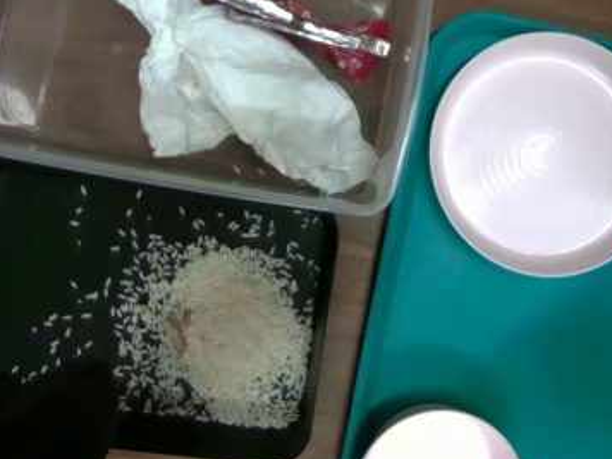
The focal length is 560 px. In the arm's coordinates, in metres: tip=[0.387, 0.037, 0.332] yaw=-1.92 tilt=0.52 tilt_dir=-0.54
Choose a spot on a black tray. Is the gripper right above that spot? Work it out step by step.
Black tray: at (18, 238)
Where the gripper would land: (338, 254)
Offset right in the picture ≈ -0.235 m
Offset up in the picture ≈ 0.012 m
Picture right, in the arm's axes = (cos(yaw), sin(yaw)) = (cos(-1.92), sin(-1.92)) = (-0.342, -0.940)
Picture up, in the arm's axes = (-sin(yaw), cos(yaw)) = (0.940, -0.342)
Move = offset right × picture right + offset up × picture up = -0.235 × (-0.342, -0.940) + 0.012 × (0.940, -0.342) = (0.092, 0.217) m
New position = tip + move = (0.387, 0.037) + (0.092, 0.217) = (0.479, 0.254) m
Length of the move = √(0.092² + 0.217²) = 0.236 m
Lined up (within 0.02 m)? 0.236 ≥ 0.02, so no
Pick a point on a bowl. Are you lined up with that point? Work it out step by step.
Bowl: at (549, 133)
Where the gripper would land: (338, 254)
Offset right in the picture ≈ 0.165 m
Offset up in the picture ≈ 0.096 m
Picture right, in the arm's axes = (cos(yaw), sin(yaw)) = (cos(-1.92), sin(-1.92)) = (-0.342, -0.940)
Picture up, in the arm's axes = (-sin(yaw), cos(yaw)) = (0.940, -0.342)
Move = offset right × picture right + offset up × picture up = 0.165 × (-0.342, -0.940) + 0.096 × (0.940, -0.342) = (0.034, -0.188) m
New position = tip + move = (0.387, 0.037) + (0.034, -0.188) = (0.421, -0.151) m
Length of the move = √(0.034² + (-0.188)²) = 0.191 m
Lined up (within 0.02 m)? 0.191 ≥ 0.02, so no
